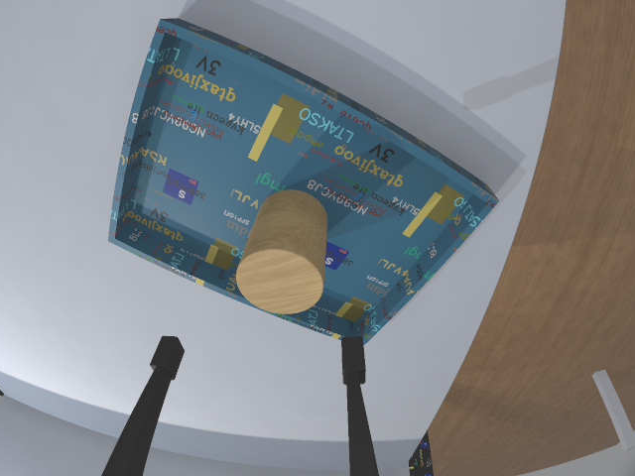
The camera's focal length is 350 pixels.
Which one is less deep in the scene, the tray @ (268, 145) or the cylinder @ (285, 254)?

the cylinder

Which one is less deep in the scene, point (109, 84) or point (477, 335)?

point (109, 84)

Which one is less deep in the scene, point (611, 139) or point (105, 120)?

point (105, 120)

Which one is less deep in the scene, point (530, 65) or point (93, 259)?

point (530, 65)

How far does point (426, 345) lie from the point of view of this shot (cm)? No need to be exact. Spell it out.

thirty-five centimetres

